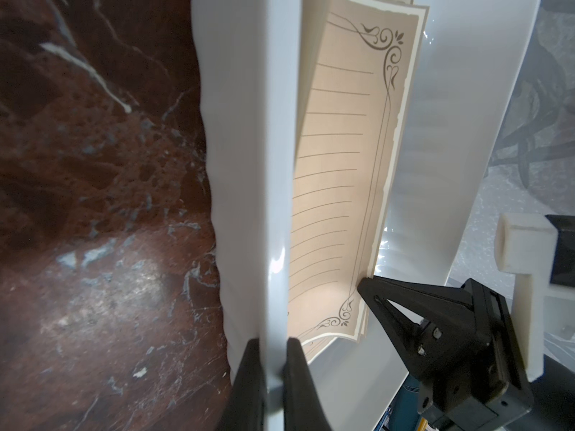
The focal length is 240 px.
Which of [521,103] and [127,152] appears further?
[521,103]

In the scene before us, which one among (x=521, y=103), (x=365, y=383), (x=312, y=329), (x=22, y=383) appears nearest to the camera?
(x=22, y=383)

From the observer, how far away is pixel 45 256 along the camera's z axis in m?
0.083

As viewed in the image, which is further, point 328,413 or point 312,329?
point 328,413

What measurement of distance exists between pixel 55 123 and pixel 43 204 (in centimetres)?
2.6

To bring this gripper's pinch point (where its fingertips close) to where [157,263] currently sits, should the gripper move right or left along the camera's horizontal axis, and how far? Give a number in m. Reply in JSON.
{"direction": "left", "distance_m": 0.058}

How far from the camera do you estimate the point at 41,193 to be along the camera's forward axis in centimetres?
7.7

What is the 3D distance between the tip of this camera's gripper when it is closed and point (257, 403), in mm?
30

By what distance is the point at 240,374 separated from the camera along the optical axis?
75 mm

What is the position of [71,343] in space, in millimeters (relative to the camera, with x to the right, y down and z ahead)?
(-92, 51, 97)

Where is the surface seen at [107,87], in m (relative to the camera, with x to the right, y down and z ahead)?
(-0.064, -0.042, 0.081)

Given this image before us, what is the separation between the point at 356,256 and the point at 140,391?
7.15 inches

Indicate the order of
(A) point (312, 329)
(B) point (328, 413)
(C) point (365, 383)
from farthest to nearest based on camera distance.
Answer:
(C) point (365, 383)
(B) point (328, 413)
(A) point (312, 329)

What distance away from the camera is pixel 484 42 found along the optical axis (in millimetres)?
194

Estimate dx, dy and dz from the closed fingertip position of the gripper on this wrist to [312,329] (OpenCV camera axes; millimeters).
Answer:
(27, 45, 122)

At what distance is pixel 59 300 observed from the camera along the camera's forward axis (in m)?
0.090

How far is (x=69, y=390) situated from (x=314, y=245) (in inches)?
6.04

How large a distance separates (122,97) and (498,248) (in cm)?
21.8

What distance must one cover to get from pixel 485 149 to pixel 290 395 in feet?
0.816

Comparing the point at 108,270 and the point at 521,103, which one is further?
the point at 521,103

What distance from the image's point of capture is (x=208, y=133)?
10.6 centimetres

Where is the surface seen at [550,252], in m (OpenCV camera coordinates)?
(0.144, 0.019, 0.141)

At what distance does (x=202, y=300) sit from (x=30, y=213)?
0.283 ft

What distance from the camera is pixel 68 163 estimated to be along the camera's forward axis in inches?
3.16

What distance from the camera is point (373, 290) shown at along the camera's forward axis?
21.7 centimetres

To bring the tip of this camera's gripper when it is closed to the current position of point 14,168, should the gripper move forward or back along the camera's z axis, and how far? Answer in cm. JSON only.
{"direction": "back", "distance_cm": 2.4}

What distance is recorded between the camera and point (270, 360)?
7.7 centimetres
